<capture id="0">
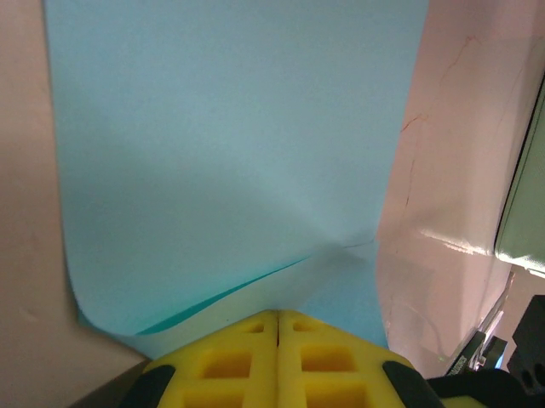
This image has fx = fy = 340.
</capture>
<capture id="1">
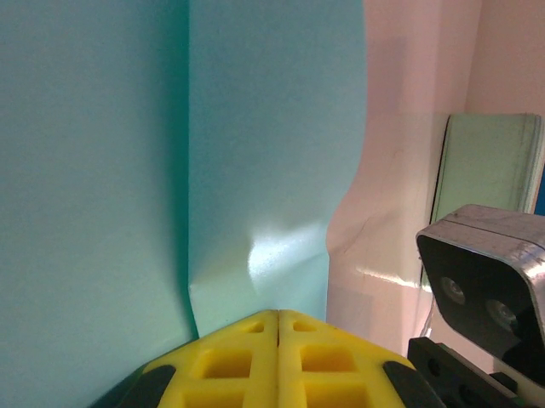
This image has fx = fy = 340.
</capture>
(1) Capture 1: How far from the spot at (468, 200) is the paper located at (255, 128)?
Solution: It's about 36.2 centimetres.
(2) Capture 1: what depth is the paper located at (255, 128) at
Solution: Close to 8.2 centimetres.
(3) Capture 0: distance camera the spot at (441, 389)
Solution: It's 9.8 centimetres away.
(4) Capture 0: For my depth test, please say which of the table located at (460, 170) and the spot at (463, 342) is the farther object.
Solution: The spot at (463, 342), it's more distant.
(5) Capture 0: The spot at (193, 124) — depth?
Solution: Looks like 6.2 centimetres.
